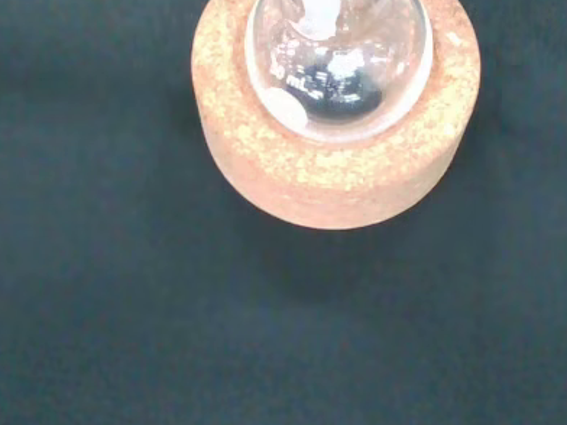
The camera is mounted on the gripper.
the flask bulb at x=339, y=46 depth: 21.8 cm
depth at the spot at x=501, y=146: 26.1 cm
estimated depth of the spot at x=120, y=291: 24.6 cm
